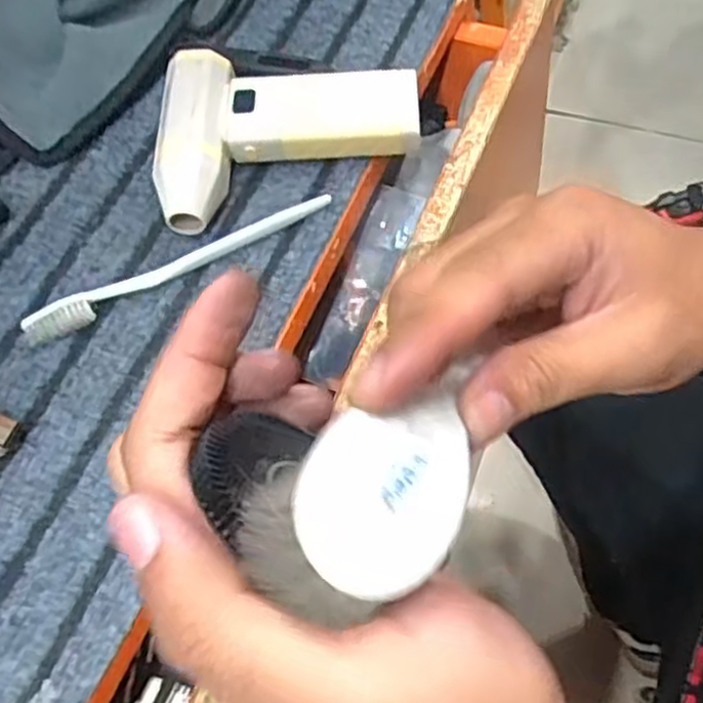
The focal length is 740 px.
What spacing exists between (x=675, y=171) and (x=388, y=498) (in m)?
1.332

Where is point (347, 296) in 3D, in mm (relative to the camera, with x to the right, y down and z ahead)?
(-1, -34, 464)

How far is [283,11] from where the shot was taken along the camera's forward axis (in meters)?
0.480

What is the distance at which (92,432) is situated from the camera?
0.365 m

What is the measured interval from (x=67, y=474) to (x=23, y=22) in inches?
10.76

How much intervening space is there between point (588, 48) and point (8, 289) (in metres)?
1.419

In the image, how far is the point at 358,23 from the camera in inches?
18.30

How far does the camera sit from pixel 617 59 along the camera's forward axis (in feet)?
4.863

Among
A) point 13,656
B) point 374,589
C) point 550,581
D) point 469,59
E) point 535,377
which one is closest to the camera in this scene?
point 374,589

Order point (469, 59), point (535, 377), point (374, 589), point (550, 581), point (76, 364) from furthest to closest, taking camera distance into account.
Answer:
point (550, 581) → point (469, 59) → point (76, 364) → point (535, 377) → point (374, 589)

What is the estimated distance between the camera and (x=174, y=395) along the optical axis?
18.0 cm

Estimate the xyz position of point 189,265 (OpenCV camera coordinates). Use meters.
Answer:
(-0.081, -0.044, 0.396)

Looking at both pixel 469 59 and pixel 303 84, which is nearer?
pixel 303 84

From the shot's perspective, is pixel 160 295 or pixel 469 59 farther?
pixel 469 59

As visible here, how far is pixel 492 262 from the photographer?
7.45 inches

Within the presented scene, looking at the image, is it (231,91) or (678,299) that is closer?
(678,299)

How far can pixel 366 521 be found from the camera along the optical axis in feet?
0.501

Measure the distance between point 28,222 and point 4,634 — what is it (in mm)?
217

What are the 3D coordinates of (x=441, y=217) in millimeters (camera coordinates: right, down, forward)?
(49, -71, 392)

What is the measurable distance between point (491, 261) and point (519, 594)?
928mm

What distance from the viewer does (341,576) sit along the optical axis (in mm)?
142

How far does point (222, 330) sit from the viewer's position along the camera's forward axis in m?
0.188

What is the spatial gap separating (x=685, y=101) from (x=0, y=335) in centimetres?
135.9
